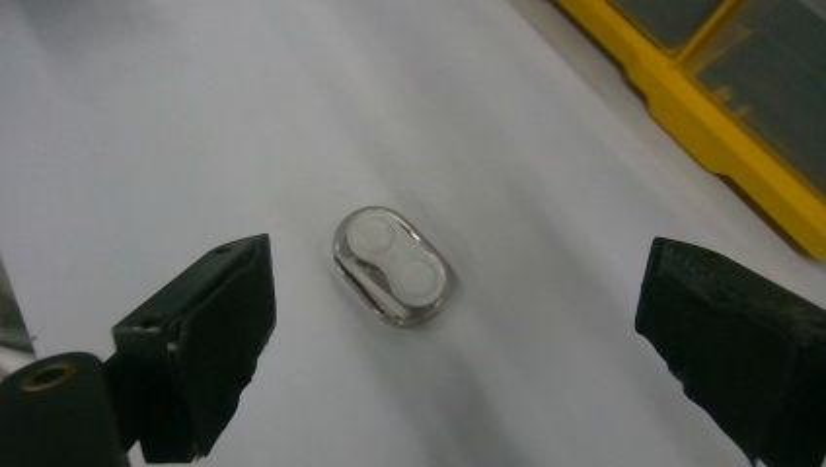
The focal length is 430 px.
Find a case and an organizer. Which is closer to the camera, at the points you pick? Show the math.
Case: pixel (392, 265), depth ≈ 20.4 cm
Organizer: pixel (741, 107), depth ≈ 22.5 cm
Compare the depths: 20.4 < 22.5
Closer to the camera: case
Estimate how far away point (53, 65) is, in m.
0.256
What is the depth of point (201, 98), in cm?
25.3
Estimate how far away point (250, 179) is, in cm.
23.6
